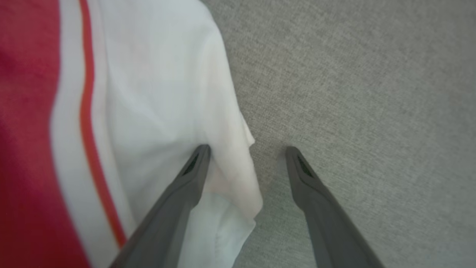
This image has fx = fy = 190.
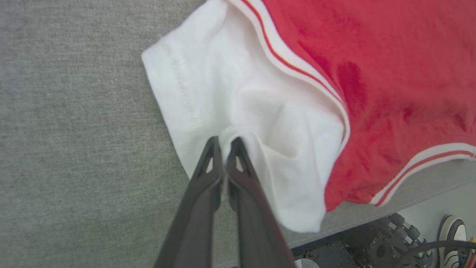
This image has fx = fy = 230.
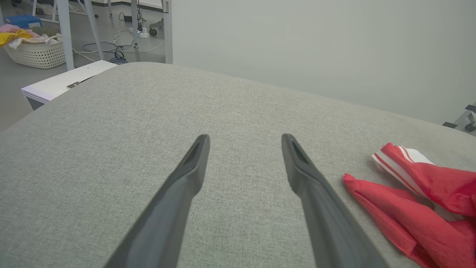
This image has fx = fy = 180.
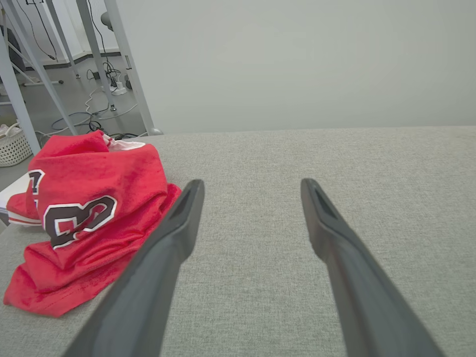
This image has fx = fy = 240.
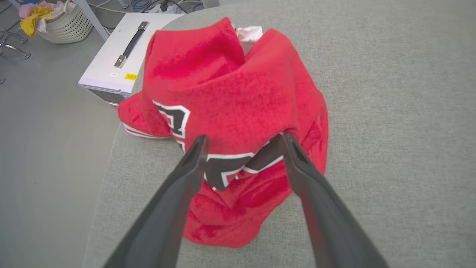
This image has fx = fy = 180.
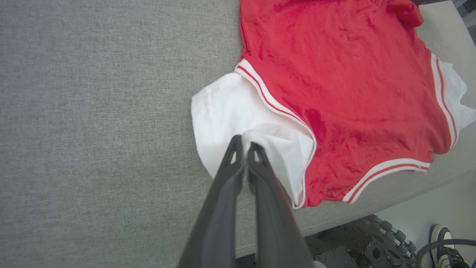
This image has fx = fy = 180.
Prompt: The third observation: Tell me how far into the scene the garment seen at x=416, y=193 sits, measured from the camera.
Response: 21.8 cm

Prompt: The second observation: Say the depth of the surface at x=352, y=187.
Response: 16.1 cm

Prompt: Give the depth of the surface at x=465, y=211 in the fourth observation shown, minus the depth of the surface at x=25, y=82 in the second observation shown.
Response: 17.1 cm

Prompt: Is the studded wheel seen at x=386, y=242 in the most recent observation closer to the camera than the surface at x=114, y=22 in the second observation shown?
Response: no

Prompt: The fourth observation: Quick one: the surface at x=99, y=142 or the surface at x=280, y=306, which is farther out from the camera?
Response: the surface at x=99, y=142

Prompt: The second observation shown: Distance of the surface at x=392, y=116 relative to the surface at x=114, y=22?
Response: 18.6 cm

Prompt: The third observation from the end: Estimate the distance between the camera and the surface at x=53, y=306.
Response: 21.1 cm

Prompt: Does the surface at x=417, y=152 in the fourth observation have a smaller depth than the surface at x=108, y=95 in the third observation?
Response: no

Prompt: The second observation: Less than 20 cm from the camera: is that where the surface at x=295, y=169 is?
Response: yes

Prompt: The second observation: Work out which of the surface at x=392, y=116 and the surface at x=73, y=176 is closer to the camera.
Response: the surface at x=73, y=176

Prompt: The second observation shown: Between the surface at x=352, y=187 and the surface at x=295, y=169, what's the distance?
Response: 8.1 cm

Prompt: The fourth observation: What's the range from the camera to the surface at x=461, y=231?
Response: 24.2 cm

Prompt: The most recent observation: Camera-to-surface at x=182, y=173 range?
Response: 15.5 cm

